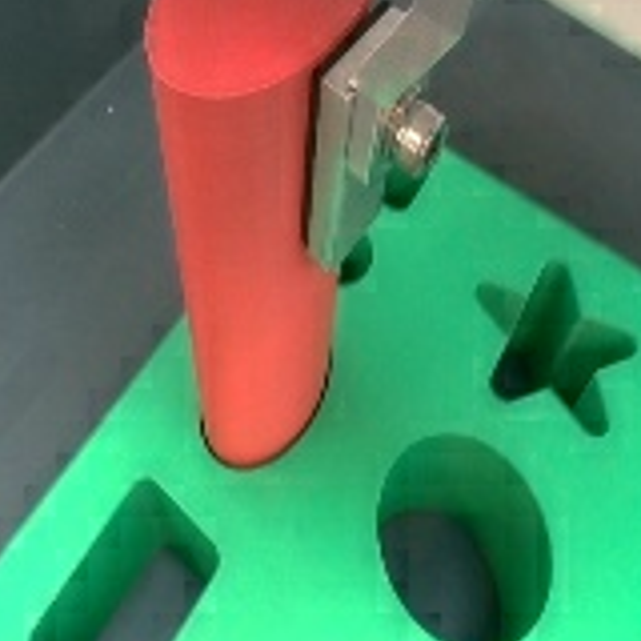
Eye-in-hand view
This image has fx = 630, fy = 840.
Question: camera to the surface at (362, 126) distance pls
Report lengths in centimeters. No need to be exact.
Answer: Along the camera's viewing axis, the surface at (362, 126) is 11 cm out.

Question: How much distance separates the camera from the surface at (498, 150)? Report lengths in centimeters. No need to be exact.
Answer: The surface at (498, 150) has a depth from the camera of 32 cm.

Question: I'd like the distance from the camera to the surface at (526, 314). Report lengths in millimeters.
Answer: The surface at (526, 314) sits 260 mm from the camera.

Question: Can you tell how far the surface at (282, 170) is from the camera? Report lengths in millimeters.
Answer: The distance from the camera to the surface at (282, 170) is 116 mm.

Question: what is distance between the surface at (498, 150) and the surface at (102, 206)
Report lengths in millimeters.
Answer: Between the surface at (498, 150) and the surface at (102, 206), the distance is 203 mm.

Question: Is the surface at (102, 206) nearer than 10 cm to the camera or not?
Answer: No.

